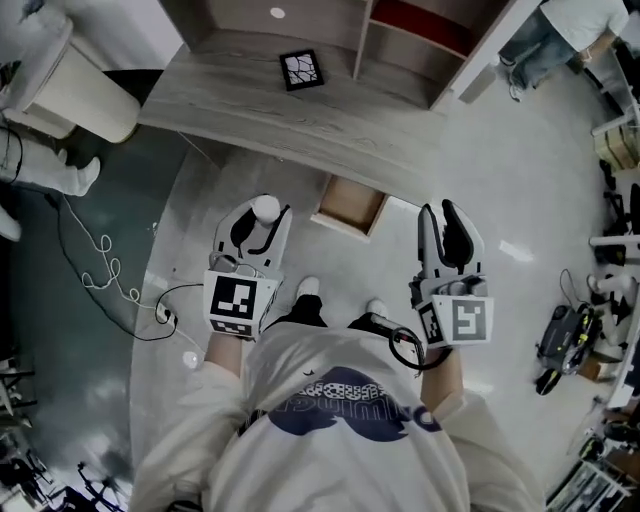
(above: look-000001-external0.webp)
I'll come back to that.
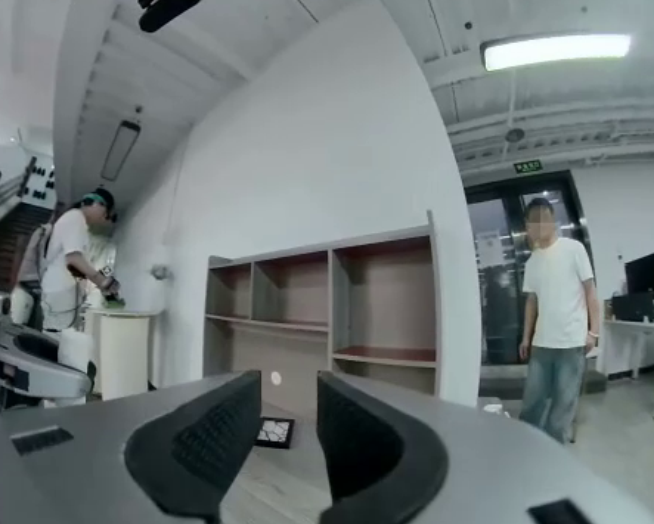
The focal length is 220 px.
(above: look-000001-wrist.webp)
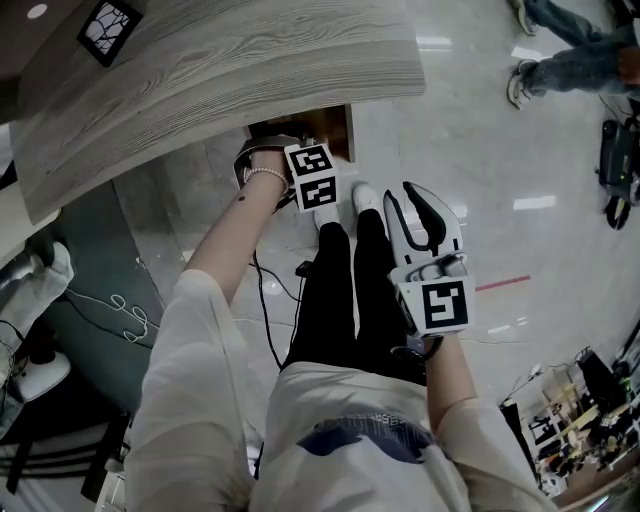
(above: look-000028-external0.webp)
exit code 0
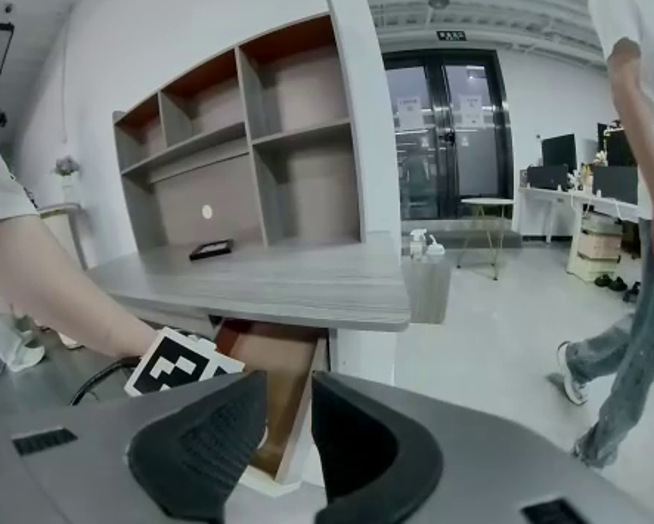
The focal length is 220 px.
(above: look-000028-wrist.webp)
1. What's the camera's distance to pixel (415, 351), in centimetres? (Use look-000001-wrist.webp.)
Along the camera's viewing axis, pixel (415, 351) is 53.8 cm out.
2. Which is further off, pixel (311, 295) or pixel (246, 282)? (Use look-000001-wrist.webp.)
Measured from the camera, the farther of pixel (311, 295) and pixel (246, 282) is pixel (246, 282).
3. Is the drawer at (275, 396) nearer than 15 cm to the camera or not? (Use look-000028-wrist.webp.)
no
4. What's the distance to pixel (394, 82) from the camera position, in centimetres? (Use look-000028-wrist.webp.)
The distance from the camera to pixel (394, 82) is 272.3 cm.
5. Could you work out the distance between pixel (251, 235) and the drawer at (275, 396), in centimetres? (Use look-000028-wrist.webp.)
The distance from pixel (251, 235) to the drawer at (275, 396) is 55.8 cm.
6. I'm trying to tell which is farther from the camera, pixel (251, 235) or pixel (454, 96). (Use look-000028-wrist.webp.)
Of pixel (251, 235) and pixel (454, 96), the more distant from the viewpoint is pixel (454, 96).
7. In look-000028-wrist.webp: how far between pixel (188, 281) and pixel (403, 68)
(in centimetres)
From pixel (188, 281) to pixel (403, 68) it is 390.1 cm.
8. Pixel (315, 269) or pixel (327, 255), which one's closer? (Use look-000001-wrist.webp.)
Pixel (327, 255) and pixel (315, 269) differ in depth, and the closer of them is pixel (327, 255).
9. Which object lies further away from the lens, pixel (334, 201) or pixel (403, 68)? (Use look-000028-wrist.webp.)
Looking at pixel (334, 201) and pixel (403, 68), the one further back is pixel (403, 68).
